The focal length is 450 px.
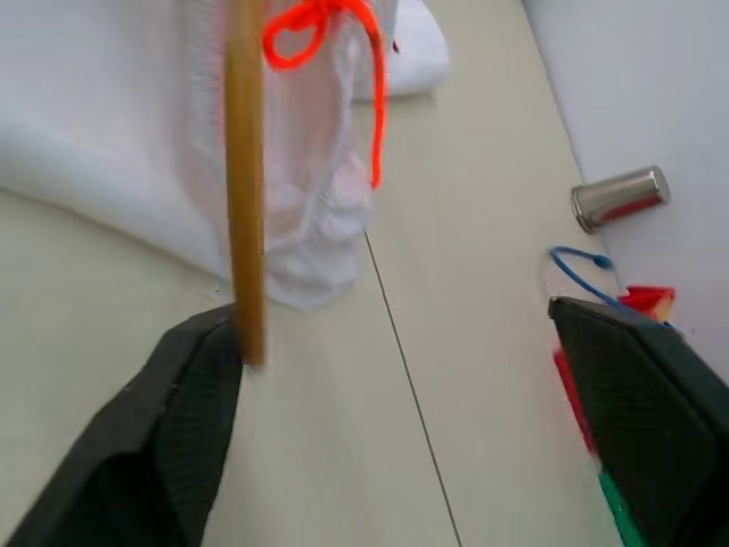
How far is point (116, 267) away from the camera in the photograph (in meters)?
0.18

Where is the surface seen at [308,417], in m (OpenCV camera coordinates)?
(-0.026, 0.074, 0.228)

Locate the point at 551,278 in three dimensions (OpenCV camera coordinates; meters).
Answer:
(0.196, 0.006, 0.458)

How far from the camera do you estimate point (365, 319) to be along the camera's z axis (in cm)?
27.2

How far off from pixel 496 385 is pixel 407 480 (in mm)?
120

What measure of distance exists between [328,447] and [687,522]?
0.19 m

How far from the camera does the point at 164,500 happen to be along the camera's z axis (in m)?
0.06

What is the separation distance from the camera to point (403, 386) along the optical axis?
0.918 feet

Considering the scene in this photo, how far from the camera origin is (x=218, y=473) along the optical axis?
78 millimetres

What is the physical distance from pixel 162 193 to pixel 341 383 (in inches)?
5.26

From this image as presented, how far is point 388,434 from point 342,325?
2.76 inches

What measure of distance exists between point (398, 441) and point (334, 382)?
0.06 meters

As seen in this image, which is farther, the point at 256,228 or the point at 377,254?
the point at 377,254

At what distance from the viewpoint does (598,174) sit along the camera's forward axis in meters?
0.56

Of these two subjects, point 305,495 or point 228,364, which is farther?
point 305,495

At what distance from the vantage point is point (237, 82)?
6.7 centimetres

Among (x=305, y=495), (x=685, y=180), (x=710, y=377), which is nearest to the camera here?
(x=710, y=377)

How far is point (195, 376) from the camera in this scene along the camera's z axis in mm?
69

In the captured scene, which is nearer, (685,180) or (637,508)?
(637,508)

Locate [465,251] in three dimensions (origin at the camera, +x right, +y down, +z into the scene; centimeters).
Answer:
(8.5, -1.7, 36.4)

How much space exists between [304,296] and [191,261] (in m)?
0.07

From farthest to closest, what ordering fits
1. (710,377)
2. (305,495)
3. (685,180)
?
(685,180), (305,495), (710,377)

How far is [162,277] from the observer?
0.19 meters
